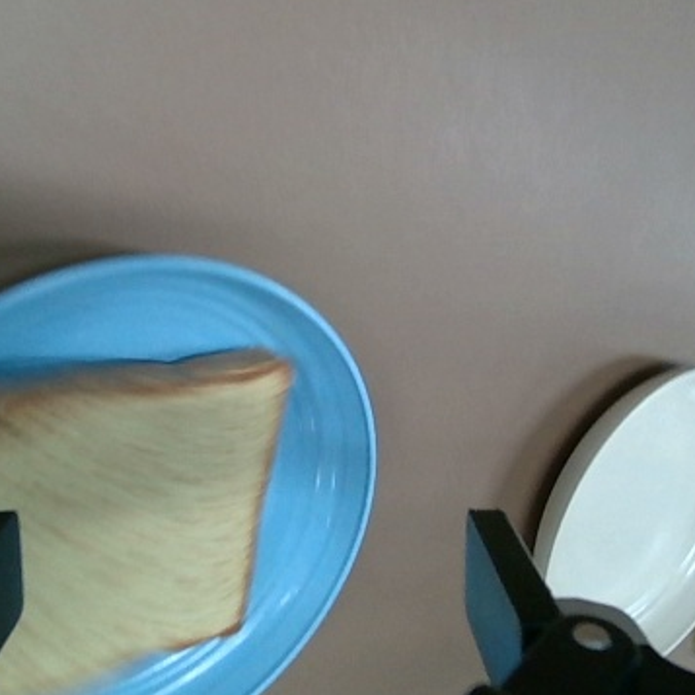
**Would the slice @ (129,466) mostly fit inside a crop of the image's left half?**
yes

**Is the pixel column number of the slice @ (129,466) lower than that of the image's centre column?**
yes

